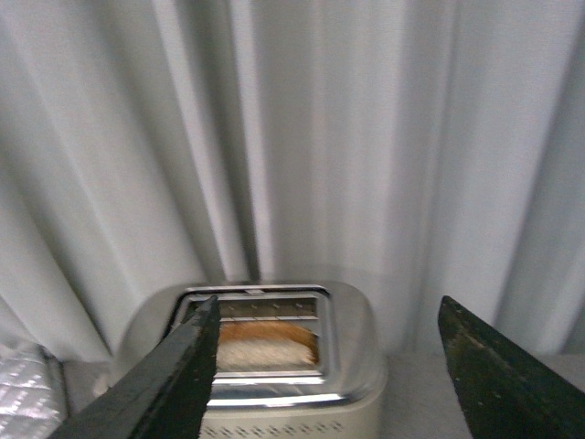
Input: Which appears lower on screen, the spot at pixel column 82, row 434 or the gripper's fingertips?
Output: The spot at pixel column 82, row 434
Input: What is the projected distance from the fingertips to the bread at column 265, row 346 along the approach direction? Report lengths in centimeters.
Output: About 13.7 cm
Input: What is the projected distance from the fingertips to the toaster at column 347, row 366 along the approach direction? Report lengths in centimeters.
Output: About 13.3 cm
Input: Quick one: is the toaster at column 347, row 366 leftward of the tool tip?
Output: No
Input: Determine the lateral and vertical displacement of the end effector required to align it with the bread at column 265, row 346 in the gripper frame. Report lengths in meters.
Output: Left by 0.032 m, down by 0.172 m
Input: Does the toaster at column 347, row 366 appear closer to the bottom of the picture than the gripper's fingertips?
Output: Yes
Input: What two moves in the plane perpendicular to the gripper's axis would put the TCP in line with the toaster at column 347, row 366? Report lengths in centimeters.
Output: Right by 3.9 cm, down by 19.2 cm
